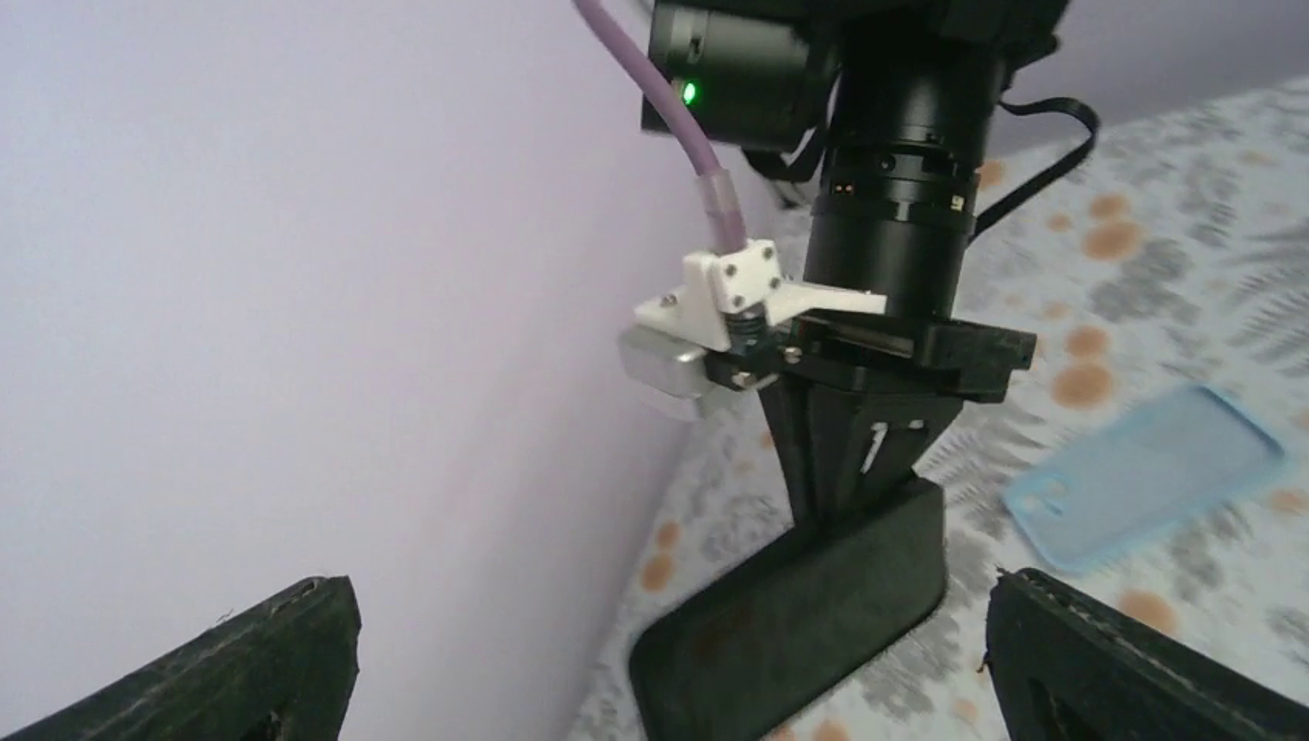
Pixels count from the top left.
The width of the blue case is 8.4cm.
